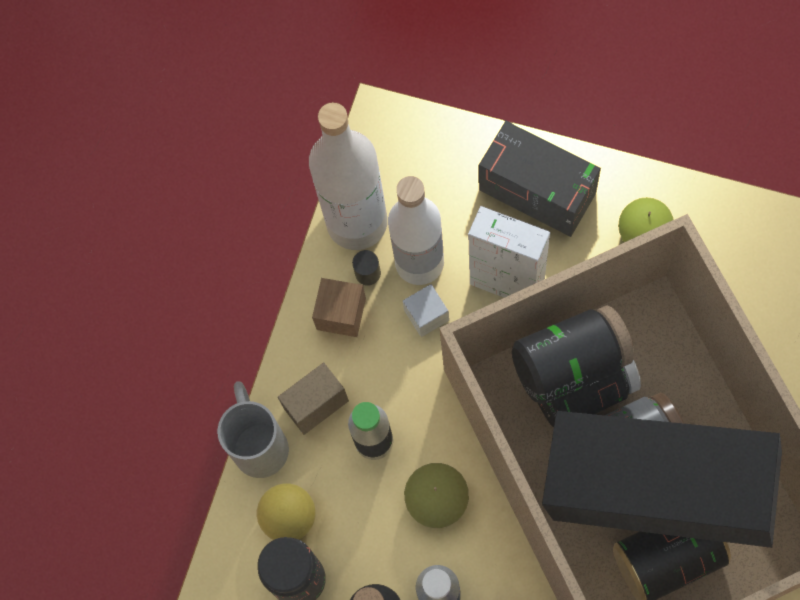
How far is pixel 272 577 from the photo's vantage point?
5.086 feet

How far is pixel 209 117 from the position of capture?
254.9cm

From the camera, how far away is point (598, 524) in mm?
1572

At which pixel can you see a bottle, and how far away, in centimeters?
(347,182), 160.8 centimeters

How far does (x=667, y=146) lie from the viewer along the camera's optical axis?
97.81 inches

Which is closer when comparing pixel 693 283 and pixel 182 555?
pixel 693 283

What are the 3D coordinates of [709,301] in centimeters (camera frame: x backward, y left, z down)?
(-163.3, -34.4, 0.2)

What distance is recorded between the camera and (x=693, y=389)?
5.623ft

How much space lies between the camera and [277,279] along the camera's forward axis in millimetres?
2449

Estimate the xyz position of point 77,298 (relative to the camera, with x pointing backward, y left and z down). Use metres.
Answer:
(-2.458, 0.540, -0.003)

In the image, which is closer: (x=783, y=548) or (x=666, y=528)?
(x=666, y=528)

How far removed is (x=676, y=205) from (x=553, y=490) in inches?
17.36

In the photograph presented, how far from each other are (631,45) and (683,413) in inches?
40.18

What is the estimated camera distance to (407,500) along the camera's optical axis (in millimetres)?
1646

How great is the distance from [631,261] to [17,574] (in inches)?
47.14

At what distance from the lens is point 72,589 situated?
2307mm

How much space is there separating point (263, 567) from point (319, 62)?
1234mm

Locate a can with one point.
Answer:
(666, 562)

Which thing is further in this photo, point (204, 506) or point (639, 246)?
point (204, 506)
